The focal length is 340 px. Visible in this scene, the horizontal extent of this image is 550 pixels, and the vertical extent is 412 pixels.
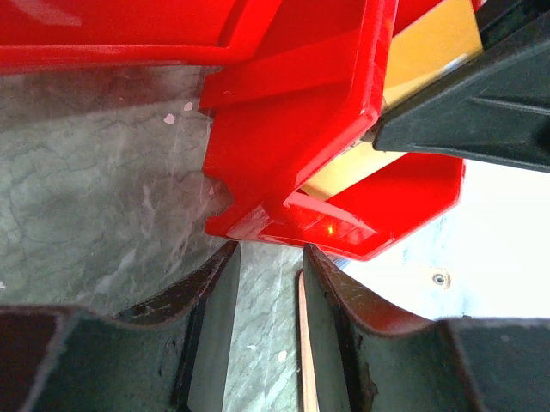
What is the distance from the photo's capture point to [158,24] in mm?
86

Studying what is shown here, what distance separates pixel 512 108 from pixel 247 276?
0.132 m

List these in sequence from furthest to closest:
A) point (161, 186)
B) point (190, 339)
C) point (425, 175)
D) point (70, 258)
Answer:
point (425, 175) > point (161, 186) > point (70, 258) > point (190, 339)

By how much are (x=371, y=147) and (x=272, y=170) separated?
49 mm

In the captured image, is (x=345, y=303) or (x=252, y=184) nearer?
(x=345, y=303)

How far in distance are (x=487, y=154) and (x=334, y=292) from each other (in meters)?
0.090

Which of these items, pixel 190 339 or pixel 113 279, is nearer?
pixel 190 339

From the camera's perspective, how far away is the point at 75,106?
106 millimetres

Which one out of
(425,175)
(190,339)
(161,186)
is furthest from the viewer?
(425,175)

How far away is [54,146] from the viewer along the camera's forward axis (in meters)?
0.103

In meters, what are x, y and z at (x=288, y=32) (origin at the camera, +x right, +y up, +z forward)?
(0.005, 0.059, 0.111)

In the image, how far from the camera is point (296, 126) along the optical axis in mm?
105

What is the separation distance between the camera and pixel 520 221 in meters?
0.539

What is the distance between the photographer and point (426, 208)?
177 millimetres

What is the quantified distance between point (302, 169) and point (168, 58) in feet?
0.166

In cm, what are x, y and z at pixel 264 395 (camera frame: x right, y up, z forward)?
(-0.6, -10.5, 18.7)

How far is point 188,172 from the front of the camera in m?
0.140

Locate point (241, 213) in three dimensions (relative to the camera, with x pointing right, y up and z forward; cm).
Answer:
(-1.1, -0.2, 11.7)

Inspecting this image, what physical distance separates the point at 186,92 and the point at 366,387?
12.2 centimetres

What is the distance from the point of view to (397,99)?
125 millimetres

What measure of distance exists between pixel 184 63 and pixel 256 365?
0.151 m

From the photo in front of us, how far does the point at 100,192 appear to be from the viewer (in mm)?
114
